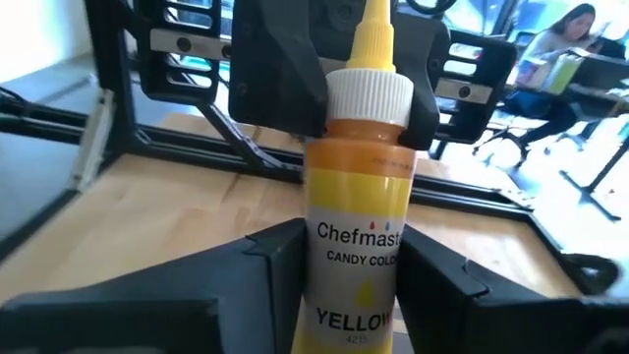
If you measured straight from the spot at pixel [78, 88] to the spot at pixel [583, 95] with a ruler, what would you get? 12.4 feet
Tell me how far it is between the spot at pixel [459, 241] and the spot at pixel [367, 47]. 1.6 feet
The spot at pixel [78, 88] is how far from the camera? 8.7 feet
What's the camera depth reading for the spot at pixel [459, 241]? 1.7 feet
If I'm looking through this camera, how far away is the spot at pixel [565, 184]? 8.9 feet
